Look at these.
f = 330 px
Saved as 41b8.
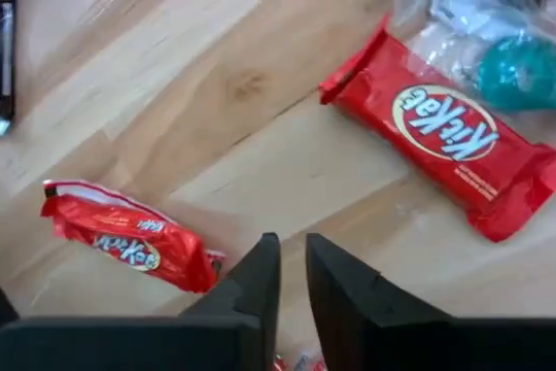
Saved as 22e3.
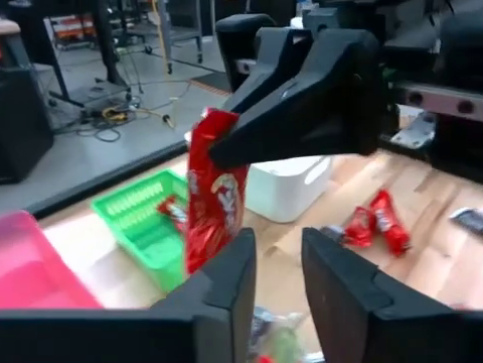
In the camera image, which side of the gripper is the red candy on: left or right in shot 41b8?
right
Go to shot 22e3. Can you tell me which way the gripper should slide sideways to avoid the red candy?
left
